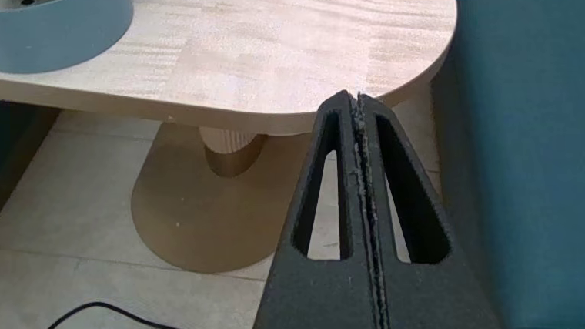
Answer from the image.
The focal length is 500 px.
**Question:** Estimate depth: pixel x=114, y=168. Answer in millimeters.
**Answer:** roughly 1157 mm

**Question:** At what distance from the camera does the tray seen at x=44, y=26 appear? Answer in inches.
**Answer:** roughly 12 in

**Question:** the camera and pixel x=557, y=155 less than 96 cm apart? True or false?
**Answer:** true

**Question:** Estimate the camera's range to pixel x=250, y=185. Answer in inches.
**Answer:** roughly 44 in

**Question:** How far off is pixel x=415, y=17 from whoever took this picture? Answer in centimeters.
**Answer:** roughly 39 cm

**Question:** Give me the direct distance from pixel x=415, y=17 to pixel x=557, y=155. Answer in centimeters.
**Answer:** roughly 43 cm

